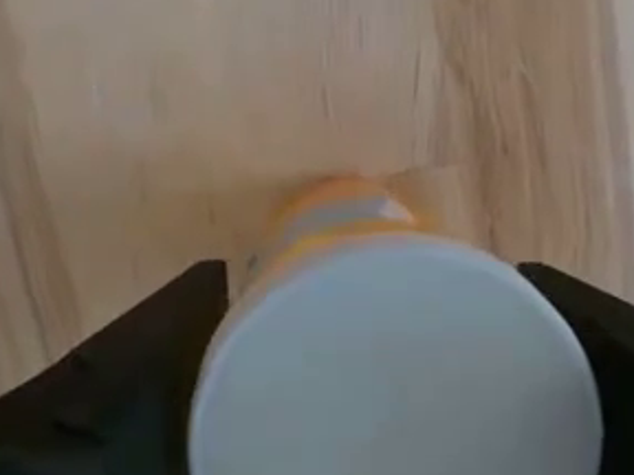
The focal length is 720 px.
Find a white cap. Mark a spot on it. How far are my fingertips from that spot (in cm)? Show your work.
Where the fingertips would meet: at (384, 288), depth ≈ 10.9 cm
White cap: at (397, 421), depth ≈ 7.5 cm
Forward = object depth - fingertip depth = 7.5 - 10.9 = -3.4 cm
Right of the fingertips ≈ -0.2 cm
Down from the fingertips ≈ 0.8 cm
Total distance = √(forward² + right² + down²) = √((-3.4)² + (-0.2)² + 0.8²) = 3.5 cm
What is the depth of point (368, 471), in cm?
7.5
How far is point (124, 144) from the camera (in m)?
0.137
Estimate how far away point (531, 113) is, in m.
0.140
